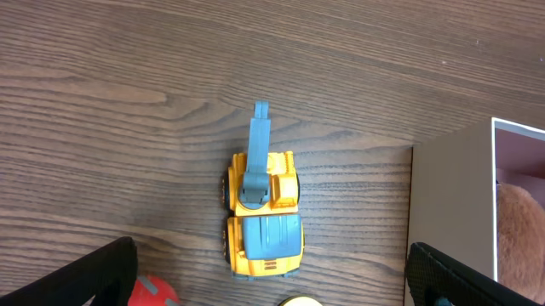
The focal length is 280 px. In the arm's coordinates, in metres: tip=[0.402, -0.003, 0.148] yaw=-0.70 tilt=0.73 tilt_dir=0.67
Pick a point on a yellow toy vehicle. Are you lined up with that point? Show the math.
Yellow toy vehicle: at (264, 236)
Spot straight below the gripper: (247, 238)
Offset right in the picture ≈ 0.011 m
Offset up in the picture ≈ 0.001 m
Picture right, in the arm's axes = (cos(yaw), sin(yaw)) = (cos(-0.70), sin(-0.70)) = (0.765, -0.644)
Picture up, in the arm's axes = (-sin(yaw), cos(yaw)) = (0.644, 0.765)
Move = offset right × picture right + offset up × picture up = 0.011 × (0.765, -0.644) + 0.001 × (0.644, 0.765) = (0.009, -0.006) m
New position = tip + move = (0.402, -0.003) + (0.009, -0.006) = (0.411, -0.009) m
Length of the move = √(0.009² + (-0.006)²) = 0.011 m
Lined up (within 0.02 m)? 0.011 < 0.02, so yes
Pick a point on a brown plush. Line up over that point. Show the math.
Brown plush: at (521, 213)
Spot straight below the gripper: (247, 238)
Offset right in the picture ≈ 0.206 m
Offset up in the picture ≈ 0.019 m
Picture right, in the arm's axes = (cos(yaw), sin(yaw)) = (cos(-0.70), sin(-0.70)) = (0.765, -0.644)
Picture up, in the arm's axes = (-sin(yaw), cos(yaw)) = (0.644, 0.765)
Move = offset right × picture right + offset up × picture up = 0.206 × (0.765, -0.644) + 0.019 × (0.644, 0.765) = (0.170, -0.118) m
New position = tip + move = (0.402, -0.003) + (0.170, -0.118) = (0.572, -0.121) m
Length of the move = √(0.170² + (-0.118)²) = 0.207 m
Lined up already (within 0.02 m)? 0.207 ≥ 0.02, so no
